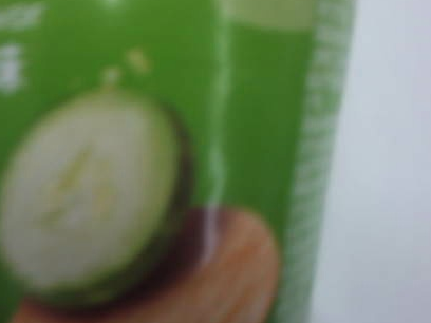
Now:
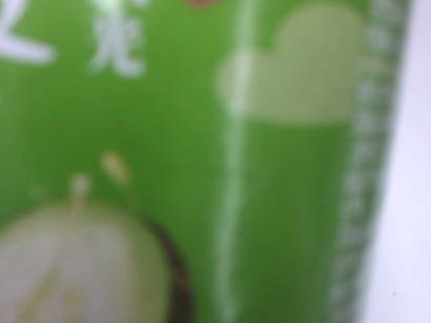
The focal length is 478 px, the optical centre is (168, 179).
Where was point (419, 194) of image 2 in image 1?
out of view
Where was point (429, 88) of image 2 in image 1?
out of view
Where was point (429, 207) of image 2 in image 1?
out of view
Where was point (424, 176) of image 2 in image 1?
out of view
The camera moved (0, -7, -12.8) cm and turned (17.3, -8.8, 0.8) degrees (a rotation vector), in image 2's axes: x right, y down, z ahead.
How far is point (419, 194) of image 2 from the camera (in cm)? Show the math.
In image 1: out of view, so can't triangulate
Estimated depth ≈ 22.2 cm
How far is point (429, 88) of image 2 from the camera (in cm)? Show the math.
In image 1: out of view, so can't triangulate
Estimated depth ≈ 22.4 cm
